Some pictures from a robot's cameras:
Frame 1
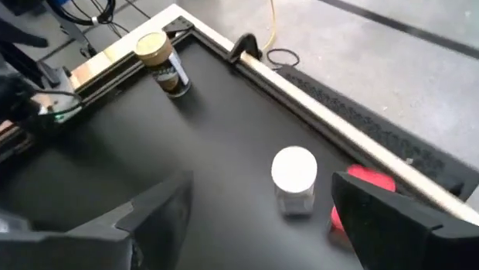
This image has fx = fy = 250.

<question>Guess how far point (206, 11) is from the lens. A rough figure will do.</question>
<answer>216 centimetres</answer>
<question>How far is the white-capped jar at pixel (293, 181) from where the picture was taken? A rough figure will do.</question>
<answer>24 centimetres</answer>
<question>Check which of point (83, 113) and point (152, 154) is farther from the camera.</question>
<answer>point (83, 113)</answer>
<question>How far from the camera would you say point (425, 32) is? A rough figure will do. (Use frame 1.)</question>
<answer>157 centimetres</answer>
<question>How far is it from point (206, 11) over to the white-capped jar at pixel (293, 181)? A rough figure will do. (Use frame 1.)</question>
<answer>223 centimetres</answer>
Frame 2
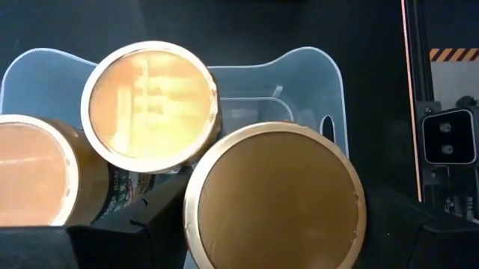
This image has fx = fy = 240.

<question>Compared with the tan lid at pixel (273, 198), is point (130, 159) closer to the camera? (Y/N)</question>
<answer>N</answer>
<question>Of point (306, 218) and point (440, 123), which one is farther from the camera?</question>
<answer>point (440, 123)</answer>
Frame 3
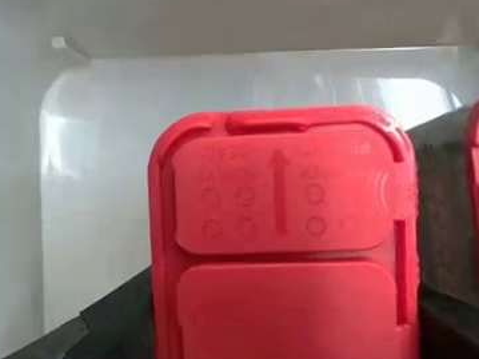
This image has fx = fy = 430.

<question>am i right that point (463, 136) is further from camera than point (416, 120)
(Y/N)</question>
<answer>N</answer>
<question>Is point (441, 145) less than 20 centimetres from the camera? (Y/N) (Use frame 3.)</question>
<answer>Y</answer>
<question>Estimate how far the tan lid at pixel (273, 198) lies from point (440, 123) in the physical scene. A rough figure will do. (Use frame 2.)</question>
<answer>20 centimetres</answer>
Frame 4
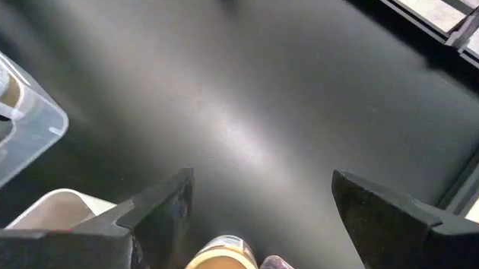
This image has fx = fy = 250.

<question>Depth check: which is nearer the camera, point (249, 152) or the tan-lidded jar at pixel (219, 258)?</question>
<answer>the tan-lidded jar at pixel (219, 258)</answer>
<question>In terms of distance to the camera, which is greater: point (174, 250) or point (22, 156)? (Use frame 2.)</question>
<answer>point (22, 156)</answer>
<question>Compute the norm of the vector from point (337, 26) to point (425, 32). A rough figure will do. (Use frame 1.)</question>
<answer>53 centimetres</answer>
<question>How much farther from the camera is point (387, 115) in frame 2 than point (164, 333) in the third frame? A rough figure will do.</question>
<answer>15 centimetres</answer>
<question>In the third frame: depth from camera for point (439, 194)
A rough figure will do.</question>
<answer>9 centimetres</answer>
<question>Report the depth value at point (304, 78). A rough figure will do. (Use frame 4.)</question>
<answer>34 centimetres</answer>
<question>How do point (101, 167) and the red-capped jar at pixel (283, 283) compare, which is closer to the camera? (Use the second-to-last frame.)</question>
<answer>the red-capped jar at pixel (283, 283)</answer>
